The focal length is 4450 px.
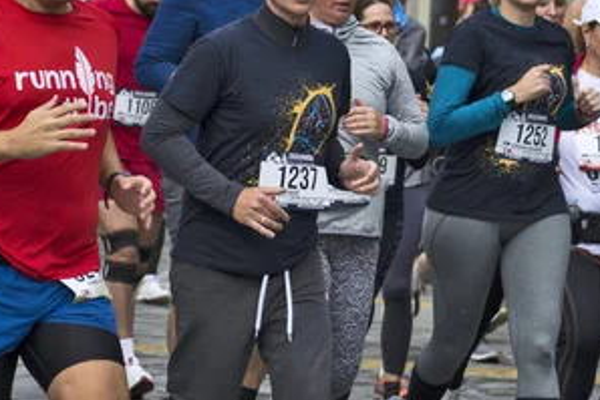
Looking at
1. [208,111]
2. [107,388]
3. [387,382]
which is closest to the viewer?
[107,388]

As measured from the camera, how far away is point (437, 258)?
14.7m

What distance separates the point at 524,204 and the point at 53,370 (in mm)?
3872

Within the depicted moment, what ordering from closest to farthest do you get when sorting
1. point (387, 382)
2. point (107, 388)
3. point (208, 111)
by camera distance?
point (107, 388) → point (208, 111) → point (387, 382)

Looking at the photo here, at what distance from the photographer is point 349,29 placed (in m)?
15.2

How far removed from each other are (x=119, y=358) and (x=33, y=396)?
30.0 feet

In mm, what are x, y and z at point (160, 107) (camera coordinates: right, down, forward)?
(-395, -261, 12542)

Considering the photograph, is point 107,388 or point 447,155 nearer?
point 107,388

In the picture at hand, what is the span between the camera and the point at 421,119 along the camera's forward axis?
48.4 feet

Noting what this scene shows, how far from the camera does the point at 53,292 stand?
35.7 feet

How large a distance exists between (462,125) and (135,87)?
5461mm

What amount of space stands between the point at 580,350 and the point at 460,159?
1.61 metres

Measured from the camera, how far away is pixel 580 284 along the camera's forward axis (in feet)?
52.4

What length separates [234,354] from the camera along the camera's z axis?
40.9 ft

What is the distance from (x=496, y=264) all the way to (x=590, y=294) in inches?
57.1

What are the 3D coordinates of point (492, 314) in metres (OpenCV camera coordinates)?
(0.68, 0.40, 15.63)

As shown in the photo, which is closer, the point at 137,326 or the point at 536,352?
the point at 536,352

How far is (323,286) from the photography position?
1283 centimetres

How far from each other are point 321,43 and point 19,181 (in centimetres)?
213

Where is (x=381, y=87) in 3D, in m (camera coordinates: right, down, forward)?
(0.27, -0.38, 14.96)

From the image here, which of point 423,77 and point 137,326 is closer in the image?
point 423,77

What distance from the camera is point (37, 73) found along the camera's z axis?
10863mm

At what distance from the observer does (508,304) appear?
14.6 m
